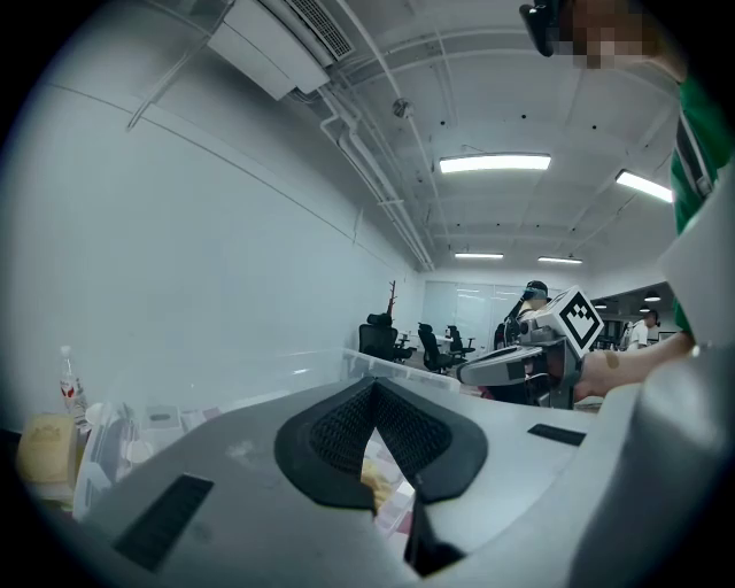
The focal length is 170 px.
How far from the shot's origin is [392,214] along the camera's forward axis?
103.15 inches

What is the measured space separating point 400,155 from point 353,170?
73.9 centimetres

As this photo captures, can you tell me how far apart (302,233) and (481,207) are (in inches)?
145.15

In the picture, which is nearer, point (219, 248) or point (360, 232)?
point (219, 248)

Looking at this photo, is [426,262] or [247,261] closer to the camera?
[247,261]

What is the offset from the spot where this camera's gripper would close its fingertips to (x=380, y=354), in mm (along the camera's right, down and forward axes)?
(117, 758, 2104)

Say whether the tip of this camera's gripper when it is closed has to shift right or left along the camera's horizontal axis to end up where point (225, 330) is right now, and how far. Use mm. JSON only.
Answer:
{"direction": "left", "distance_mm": 1111}

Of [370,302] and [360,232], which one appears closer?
[360,232]

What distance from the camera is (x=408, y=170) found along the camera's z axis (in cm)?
265.0

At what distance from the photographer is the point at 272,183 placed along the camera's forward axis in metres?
1.288

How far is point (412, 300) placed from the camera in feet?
16.528

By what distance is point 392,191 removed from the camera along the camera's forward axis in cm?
210.8

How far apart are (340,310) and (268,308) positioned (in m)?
1.036

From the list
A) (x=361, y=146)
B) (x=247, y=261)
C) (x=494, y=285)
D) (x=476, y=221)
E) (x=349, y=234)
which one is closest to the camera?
(x=247, y=261)

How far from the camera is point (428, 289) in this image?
503.4 cm

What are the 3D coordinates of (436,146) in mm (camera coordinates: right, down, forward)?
(911, -2035, 1899)

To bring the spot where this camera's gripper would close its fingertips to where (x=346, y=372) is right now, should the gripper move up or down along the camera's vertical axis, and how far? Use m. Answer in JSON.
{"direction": "down", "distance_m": 0.245}

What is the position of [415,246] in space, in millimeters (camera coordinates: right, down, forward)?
(979, -1040, 3734)

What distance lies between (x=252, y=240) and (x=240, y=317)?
628mm

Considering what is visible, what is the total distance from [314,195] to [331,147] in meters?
0.796

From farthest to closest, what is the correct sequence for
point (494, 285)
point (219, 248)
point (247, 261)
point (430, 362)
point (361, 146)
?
point (494, 285) → point (430, 362) → point (361, 146) → point (247, 261) → point (219, 248)

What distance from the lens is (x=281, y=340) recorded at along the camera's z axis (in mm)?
1544

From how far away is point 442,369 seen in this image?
2.876 meters

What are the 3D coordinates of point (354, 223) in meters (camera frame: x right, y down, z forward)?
(-0.247, -1.022, 2.437)

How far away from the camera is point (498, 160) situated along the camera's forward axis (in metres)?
1.237

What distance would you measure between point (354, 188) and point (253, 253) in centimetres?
178.9

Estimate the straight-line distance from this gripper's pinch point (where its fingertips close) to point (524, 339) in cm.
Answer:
22.3
